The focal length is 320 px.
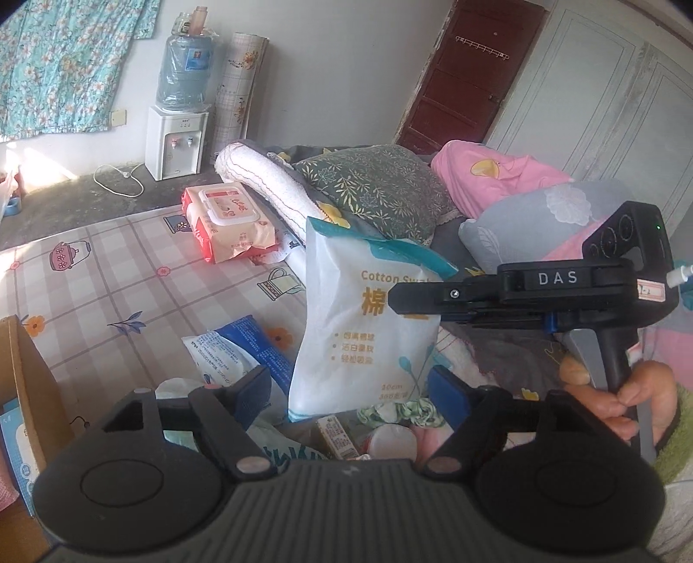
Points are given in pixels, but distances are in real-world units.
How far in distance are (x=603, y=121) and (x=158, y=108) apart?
2.822 m

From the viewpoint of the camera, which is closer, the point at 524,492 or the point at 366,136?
the point at 524,492

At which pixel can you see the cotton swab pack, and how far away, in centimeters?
[359,320], 17.6 centimeters

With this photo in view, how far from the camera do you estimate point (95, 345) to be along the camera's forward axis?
0.296 m

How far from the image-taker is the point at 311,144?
2195mm

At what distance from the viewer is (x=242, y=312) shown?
41.4 cm

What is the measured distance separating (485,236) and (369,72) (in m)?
2.142

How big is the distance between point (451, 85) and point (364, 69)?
82.3 cm

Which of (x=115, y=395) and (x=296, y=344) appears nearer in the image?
(x=115, y=395)

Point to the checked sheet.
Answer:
(129, 277)

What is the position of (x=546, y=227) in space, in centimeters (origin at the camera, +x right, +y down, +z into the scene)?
(36.0, -12.5, 50.7)

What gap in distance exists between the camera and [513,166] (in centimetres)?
72.7

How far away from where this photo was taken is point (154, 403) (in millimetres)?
78

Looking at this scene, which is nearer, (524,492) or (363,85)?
(524,492)

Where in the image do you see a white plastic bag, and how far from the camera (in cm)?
[277,446], 23.6 cm

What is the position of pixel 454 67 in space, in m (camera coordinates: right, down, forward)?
(0.886, -1.957, 2.164)

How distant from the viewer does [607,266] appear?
0.415 ft

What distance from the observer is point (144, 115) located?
1.259m

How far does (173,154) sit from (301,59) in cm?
99.7

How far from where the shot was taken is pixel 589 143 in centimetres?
168.0
